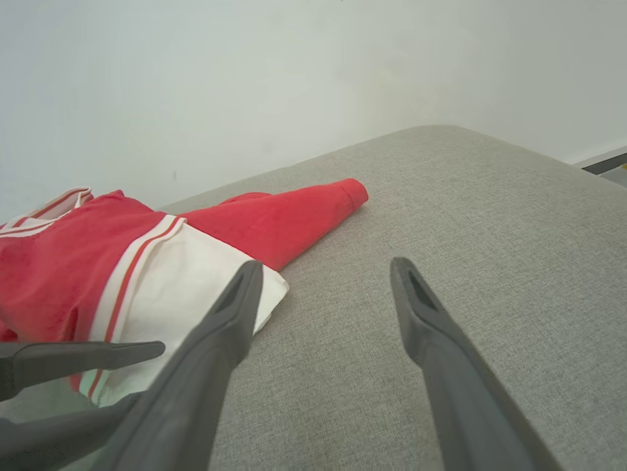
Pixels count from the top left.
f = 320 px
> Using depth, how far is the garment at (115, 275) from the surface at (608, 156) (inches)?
42.9
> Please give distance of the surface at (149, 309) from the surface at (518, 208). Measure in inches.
11.7
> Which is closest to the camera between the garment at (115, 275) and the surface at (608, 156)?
garment at (115, 275)
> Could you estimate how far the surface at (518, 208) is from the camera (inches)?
10.4
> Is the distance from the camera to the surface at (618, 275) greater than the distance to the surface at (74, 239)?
No
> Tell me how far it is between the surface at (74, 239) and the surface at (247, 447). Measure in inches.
7.2
